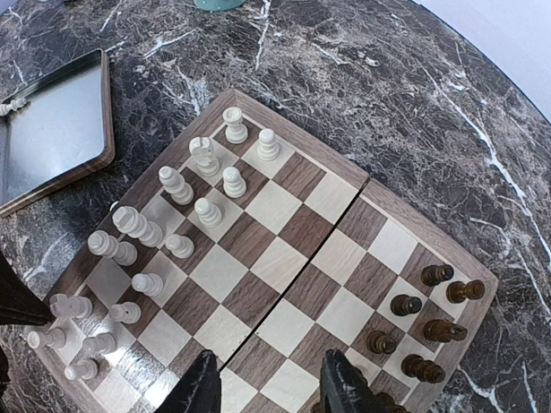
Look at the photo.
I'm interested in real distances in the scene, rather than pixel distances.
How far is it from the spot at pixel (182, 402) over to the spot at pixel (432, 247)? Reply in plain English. Around 207 millimetres, point to point.
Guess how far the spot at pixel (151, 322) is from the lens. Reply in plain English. It's roughly 193 millimetres from the lens.
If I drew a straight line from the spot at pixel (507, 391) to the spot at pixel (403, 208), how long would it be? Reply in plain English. approx 209 millimetres
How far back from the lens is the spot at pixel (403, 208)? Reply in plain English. It's 221 millimetres away.
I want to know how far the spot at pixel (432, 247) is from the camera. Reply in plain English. It's roughly 212 millimetres from the lens.
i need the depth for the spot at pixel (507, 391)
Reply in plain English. It's about 193 millimetres away.
